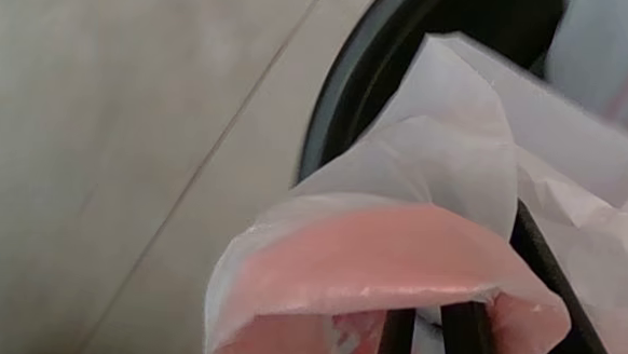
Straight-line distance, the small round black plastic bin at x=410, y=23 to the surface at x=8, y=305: fifty-six centimetres.
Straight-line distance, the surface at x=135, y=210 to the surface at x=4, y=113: fifteen centimetres.
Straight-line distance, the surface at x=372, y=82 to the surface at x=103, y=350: forty-eight centimetres.
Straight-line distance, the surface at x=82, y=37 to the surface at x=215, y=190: seventeen centimetres.
